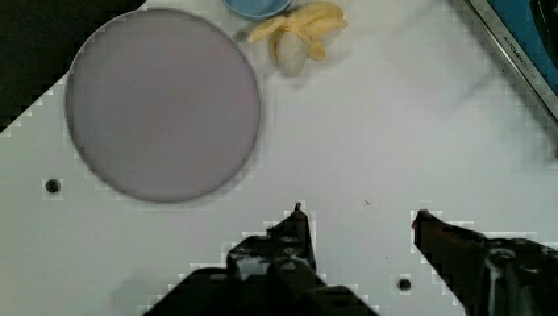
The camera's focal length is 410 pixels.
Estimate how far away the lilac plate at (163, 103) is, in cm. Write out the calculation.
Actual size ≈ 24.2 cm
Edge pixels: (65, 105), (259, 105)
Apparent size = 259 - 65 = 194 px
Distance = focal length · actual size / apparent size = 410 · 24.2 / 194 = 51.1 cm
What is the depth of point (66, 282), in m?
0.540
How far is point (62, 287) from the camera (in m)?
0.540
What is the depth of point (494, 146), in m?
0.536
